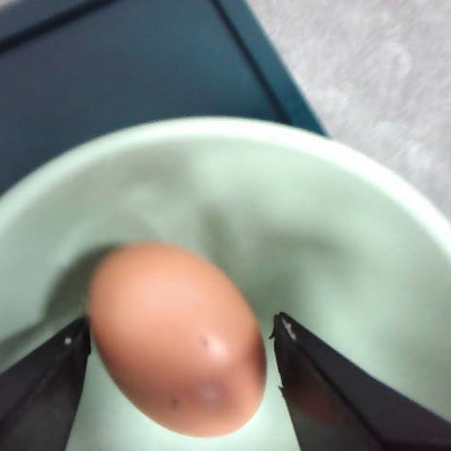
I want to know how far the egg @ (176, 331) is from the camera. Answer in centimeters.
9.9 centimeters
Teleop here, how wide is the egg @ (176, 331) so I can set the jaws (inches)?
1.5 inches
